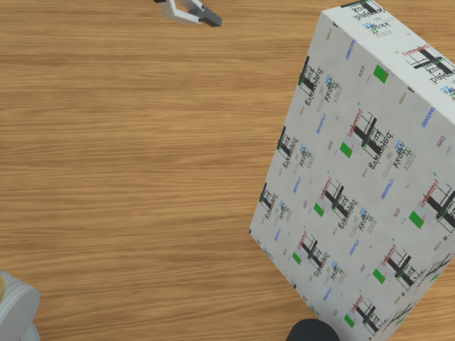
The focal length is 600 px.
- Estimate the camera's range to the surface at 163,298.
- 24.6 in
- distance camera the surface at 28,118
- 29.9 in
- Distance of the surface at 377,253 from the lens?
- 20.6 in
- Who is nearer to the camera, the surface at 282,115 or the surface at 284,219?
- The surface at 284,219
- From the camera's point of view, which is nearer: the surface at 357,69 or the surface at 298,263?
- The surface at 357,69
- How distant is the surface at 284,219 from the surface at 377,253?
- 5.0 in
